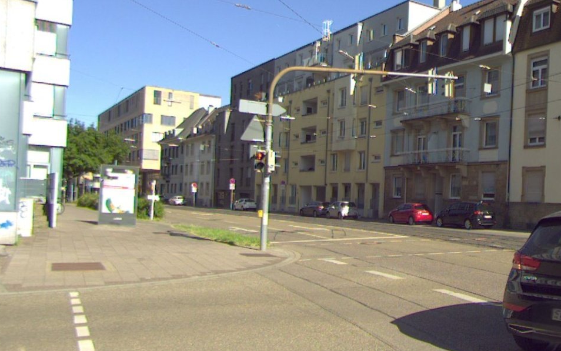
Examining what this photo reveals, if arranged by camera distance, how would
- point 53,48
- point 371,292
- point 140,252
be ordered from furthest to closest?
point 53,48 > point 140,252 > point 371,292

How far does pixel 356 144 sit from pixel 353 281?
42.8 m

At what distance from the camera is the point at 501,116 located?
36080 millimetres

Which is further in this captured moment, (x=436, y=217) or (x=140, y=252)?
(x=436, y=217)

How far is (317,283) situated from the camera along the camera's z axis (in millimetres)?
9898

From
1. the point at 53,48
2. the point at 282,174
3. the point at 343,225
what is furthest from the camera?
the point at 282,174

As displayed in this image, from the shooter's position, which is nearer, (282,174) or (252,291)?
(252,291)

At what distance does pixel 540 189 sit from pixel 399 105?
49.0 ft

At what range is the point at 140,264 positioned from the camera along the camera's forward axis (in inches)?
486

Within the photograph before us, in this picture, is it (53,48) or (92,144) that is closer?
(53,48)

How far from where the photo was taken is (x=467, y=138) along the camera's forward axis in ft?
128

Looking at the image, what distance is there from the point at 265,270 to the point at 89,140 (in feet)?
228

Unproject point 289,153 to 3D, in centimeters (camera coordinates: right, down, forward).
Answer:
(117, -230, 6496)

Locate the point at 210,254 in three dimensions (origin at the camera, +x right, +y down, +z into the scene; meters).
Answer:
(-1.64, 1.88, 14.74)

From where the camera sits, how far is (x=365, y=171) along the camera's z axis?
50763 millimetres

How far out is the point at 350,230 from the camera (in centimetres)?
2478

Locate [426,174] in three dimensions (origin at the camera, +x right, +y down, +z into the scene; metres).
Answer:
(11.11, -0.08, 43.03)

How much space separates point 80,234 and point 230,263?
7.01 meters

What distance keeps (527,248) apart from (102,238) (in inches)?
576

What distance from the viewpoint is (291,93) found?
65245 millimetres

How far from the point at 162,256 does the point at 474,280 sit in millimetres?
7300

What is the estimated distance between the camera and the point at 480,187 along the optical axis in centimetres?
3772

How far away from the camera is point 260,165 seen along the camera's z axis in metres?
17.6
